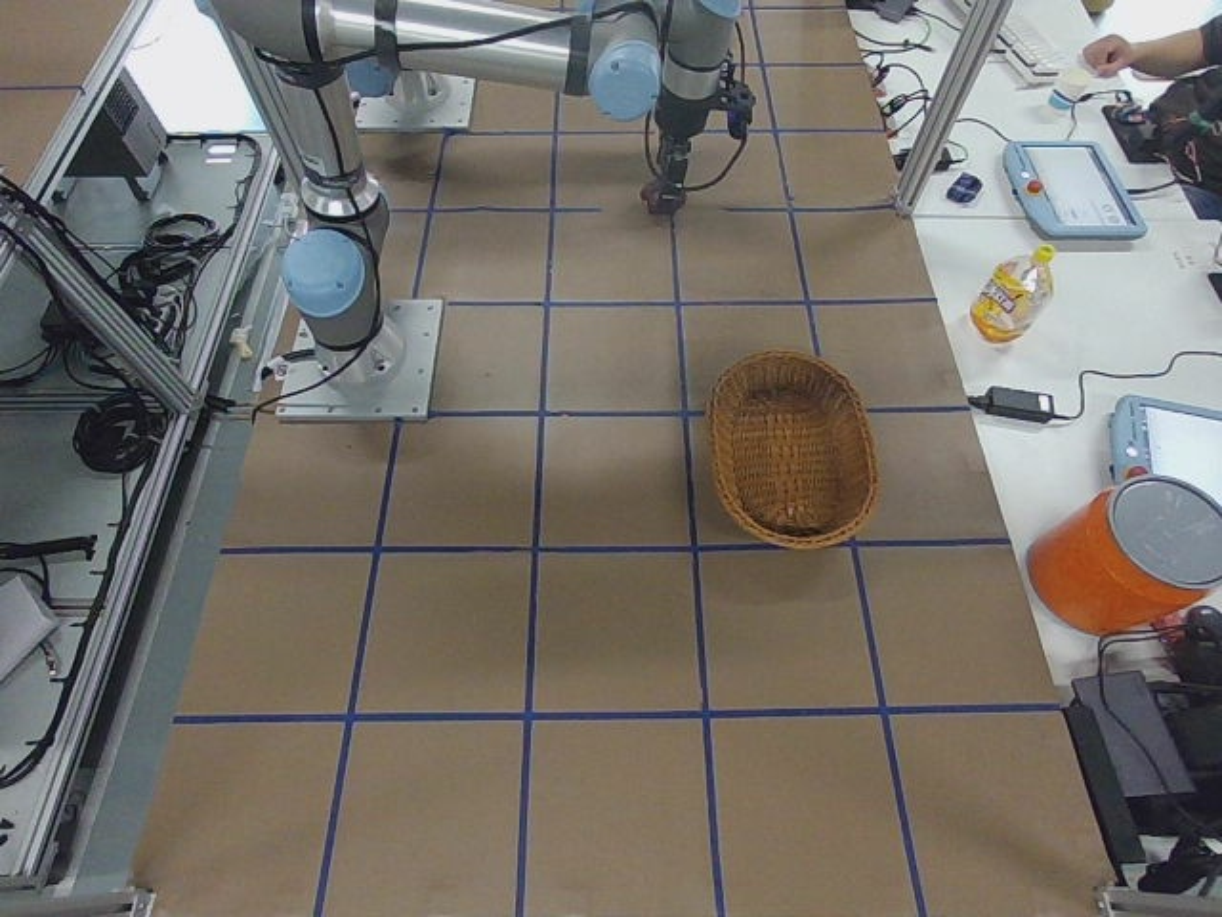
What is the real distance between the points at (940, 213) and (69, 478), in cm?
224.7
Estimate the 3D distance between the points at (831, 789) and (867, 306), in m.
0.820
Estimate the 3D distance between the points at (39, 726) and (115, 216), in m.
1.628
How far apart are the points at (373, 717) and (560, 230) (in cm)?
93.5
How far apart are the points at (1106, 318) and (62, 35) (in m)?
2.394
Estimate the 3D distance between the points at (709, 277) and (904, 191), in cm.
42.3
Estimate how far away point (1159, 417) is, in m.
1.224
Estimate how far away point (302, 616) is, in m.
1.015
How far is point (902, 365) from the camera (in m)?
1.223
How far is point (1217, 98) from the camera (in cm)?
147.2
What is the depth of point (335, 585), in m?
1.036
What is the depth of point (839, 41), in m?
1.705
